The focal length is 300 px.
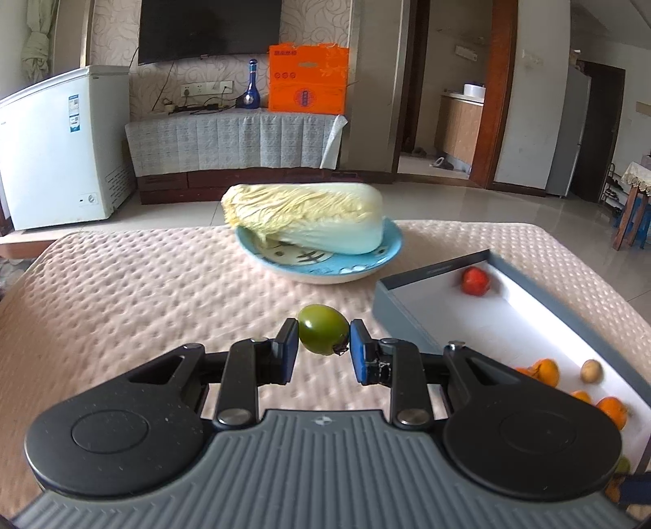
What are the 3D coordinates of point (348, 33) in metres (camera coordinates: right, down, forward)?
(0.151, -1.439, 1.594)

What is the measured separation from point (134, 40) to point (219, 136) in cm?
104.9

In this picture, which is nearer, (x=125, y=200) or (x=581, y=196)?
(x=125, y=200)

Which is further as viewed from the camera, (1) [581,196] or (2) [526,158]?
(1) [581,196]

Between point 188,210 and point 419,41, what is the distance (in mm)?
2986

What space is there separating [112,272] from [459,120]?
3.318 m

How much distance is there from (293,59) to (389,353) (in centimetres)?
157.7

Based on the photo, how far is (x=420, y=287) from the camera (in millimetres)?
301

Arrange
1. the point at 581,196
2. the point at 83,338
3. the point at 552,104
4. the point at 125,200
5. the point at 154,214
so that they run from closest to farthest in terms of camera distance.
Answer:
the point at 83,338 → the point at 154,214 → the point at 125,200 → the point at 552,104 → the point at 581,196

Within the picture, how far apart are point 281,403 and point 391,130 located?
6.832 feet

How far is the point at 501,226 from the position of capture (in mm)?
515

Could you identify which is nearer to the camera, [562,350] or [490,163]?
[562,350]

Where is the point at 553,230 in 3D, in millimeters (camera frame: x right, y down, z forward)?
(1771, -193, 1866)

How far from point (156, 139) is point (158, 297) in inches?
58.60

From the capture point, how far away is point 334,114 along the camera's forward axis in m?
1.500

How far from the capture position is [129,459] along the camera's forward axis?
0.040m

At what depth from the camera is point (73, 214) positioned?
1.261m

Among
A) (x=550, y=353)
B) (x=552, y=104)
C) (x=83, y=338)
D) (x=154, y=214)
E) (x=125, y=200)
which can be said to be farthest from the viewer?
(x=552, y=104)

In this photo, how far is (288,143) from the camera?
1.536 metres

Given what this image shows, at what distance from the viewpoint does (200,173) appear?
1543 millimetres

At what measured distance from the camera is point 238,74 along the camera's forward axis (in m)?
1.618

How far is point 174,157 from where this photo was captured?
1.467 m

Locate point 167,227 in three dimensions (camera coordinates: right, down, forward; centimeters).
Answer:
(-78.4, -14.1, 136.9)
